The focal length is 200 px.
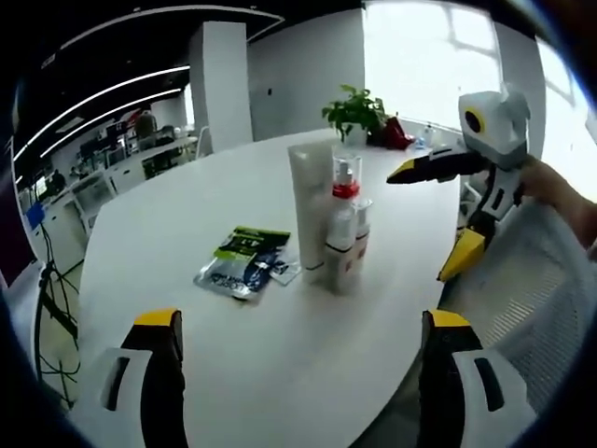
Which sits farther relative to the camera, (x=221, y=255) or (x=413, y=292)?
(x=221, y=255)

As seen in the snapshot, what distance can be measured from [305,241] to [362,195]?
1.059 ft

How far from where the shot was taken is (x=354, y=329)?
0.210m

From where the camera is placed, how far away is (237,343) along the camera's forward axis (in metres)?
0.196

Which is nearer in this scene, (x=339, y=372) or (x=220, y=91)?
(x=339, y=372)

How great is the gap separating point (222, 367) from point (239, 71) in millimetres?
3275

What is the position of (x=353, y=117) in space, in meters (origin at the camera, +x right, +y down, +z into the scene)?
(0.266, -0.564, 0.912)

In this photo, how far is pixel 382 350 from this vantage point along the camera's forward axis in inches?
7.09

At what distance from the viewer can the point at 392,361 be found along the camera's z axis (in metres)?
0.166

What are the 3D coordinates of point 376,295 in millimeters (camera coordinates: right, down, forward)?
(102, 98, 248)

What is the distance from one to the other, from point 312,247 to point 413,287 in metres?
0.168

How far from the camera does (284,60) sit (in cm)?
241.4

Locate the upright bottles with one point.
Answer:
[344, 233]

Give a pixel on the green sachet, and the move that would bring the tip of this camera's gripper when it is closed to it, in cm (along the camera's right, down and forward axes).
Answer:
(241,262), offset (-9.6, 1.1, 17.8)

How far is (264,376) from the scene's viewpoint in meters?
0.163

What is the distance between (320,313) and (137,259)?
38.3cm

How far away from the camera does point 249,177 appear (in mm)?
634

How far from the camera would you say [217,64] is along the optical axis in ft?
6.249

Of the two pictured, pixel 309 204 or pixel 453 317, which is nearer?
pixel 453 317
